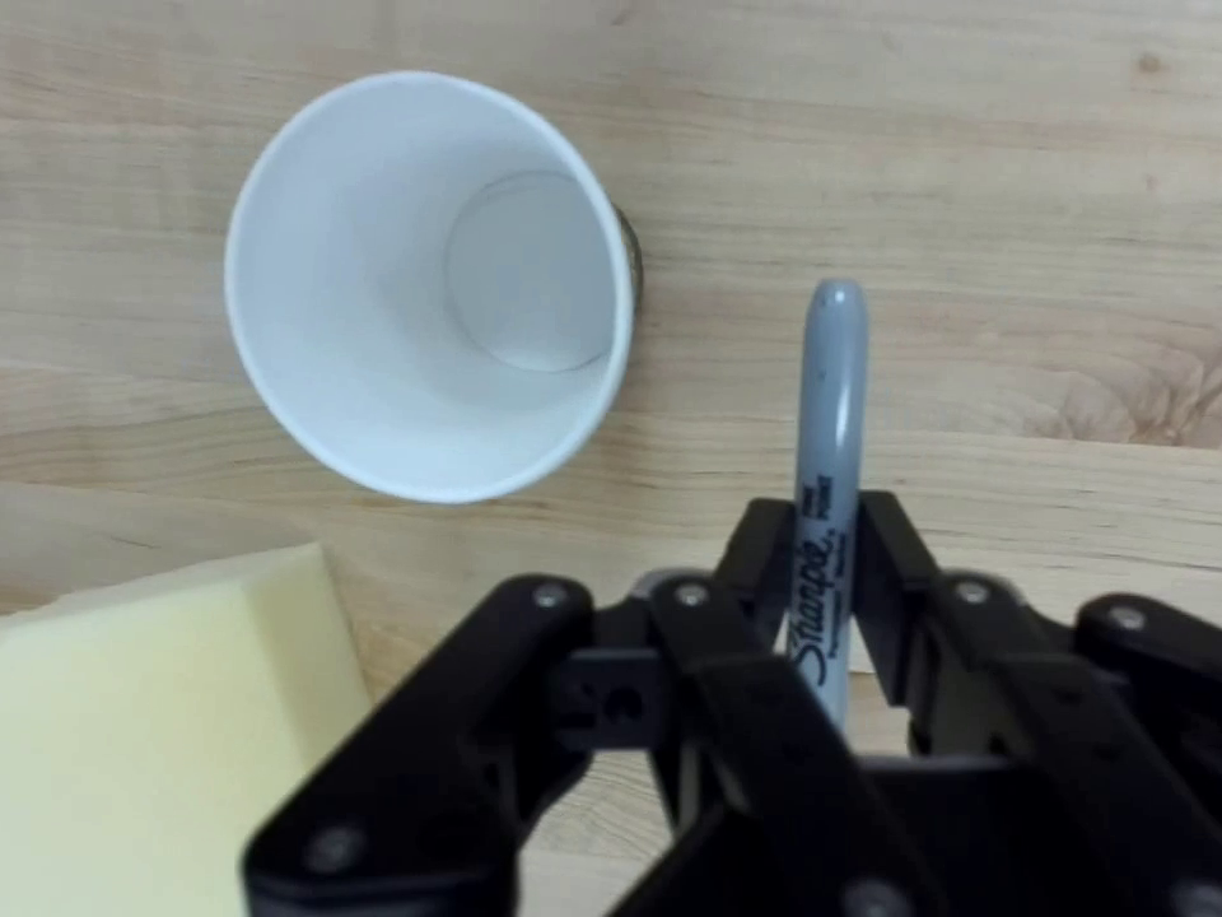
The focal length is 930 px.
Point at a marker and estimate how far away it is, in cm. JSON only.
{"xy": [835, 381], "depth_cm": 16.0}
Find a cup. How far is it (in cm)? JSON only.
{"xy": [362, 307], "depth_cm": 24.6}
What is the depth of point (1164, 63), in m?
0.26
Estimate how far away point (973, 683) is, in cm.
10.8
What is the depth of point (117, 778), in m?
0.29
